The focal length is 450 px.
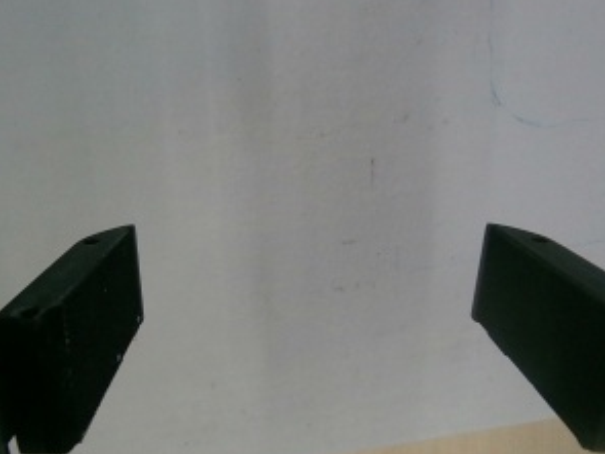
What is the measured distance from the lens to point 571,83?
0.782 feet

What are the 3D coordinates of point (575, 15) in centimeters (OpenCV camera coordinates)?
(13.3, -10.4, 22.9)

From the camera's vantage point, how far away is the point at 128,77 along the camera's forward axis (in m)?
0.197

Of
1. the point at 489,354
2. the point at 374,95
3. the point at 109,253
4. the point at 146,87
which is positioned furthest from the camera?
the point at 489,354

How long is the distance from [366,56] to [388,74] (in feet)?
0.047

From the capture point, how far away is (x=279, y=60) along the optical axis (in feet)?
0.682

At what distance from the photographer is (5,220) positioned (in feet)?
0.670

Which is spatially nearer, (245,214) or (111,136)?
(111,136)

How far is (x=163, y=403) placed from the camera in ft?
0.812

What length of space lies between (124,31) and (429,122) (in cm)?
15.2

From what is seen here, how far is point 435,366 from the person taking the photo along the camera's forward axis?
0.274 meters

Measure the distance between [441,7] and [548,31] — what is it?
0.189 ft

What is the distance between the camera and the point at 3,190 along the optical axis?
0.200m

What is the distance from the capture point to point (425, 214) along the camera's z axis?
0.244m

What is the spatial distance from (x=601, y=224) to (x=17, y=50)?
12.42 inches

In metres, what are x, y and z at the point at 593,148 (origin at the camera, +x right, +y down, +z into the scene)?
(0.156, -0.042, 0.251)

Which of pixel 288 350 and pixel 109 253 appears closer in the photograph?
pixel 109 253

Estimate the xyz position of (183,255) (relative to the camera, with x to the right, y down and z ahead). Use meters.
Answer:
(-0.061, 0.015, 0.226)

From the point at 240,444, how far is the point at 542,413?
19.5cm

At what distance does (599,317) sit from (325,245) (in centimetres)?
16.9

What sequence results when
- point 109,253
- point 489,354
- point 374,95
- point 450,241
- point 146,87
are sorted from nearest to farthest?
point 109,253, point 146,87, point 374,95, point 450,241, point 489,354

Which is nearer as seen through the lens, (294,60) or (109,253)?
(109,253)

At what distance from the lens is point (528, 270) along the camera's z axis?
0.090 metres
